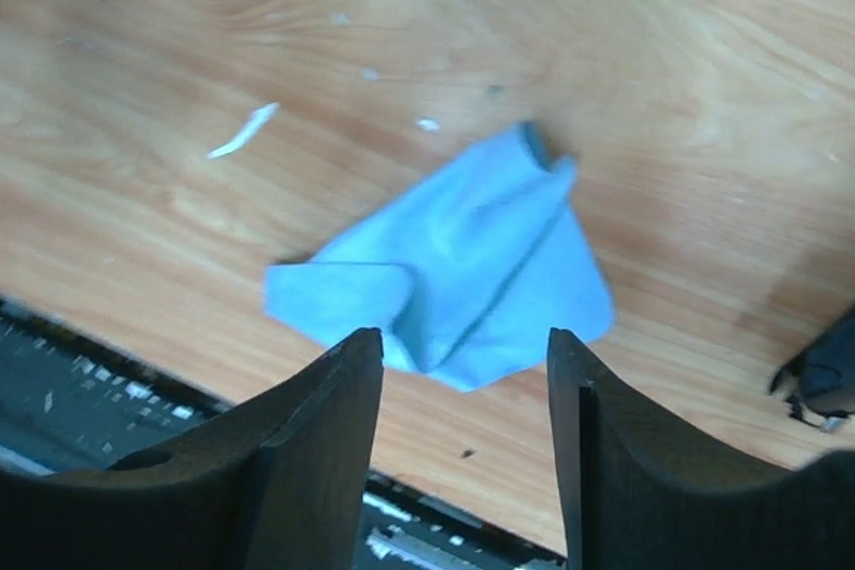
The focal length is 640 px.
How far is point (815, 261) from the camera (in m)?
0.201
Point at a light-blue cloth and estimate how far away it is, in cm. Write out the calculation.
Location: (460, 270)
Opposite edges: (314, 340), (577, 222)
Span in the image = √((577 - 314)² + (340 - 222)²) = 288 px
True span ≈ 10.1 cm
Distance = focal length × true span / span in the image = 640 × 10.1 / 288 = 22.4 cm
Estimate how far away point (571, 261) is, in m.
0.218
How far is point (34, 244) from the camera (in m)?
0.271
